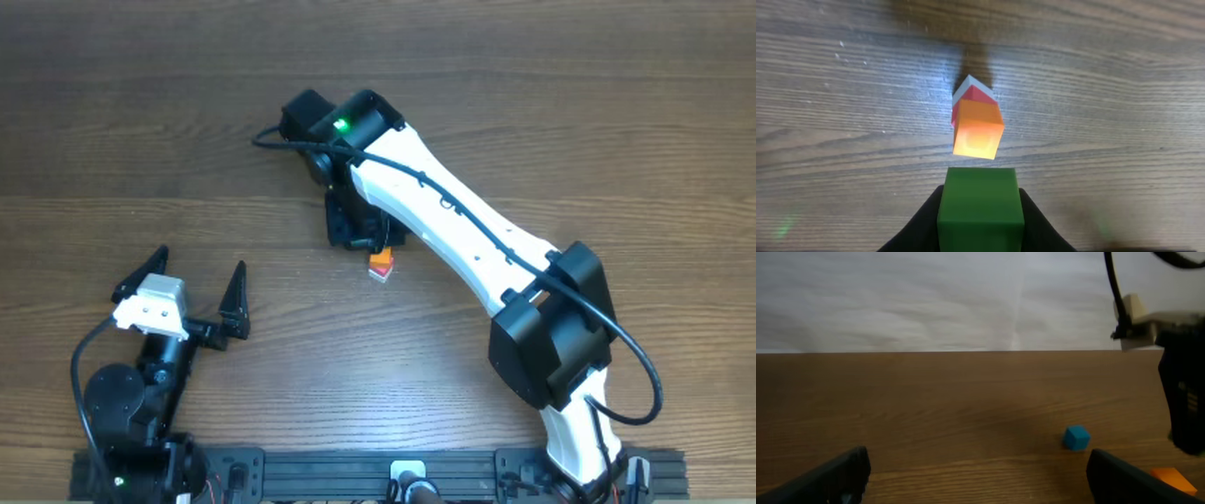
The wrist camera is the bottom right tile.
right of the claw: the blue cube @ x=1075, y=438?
Yes
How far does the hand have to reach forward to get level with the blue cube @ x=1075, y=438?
Around 199 mm to go.
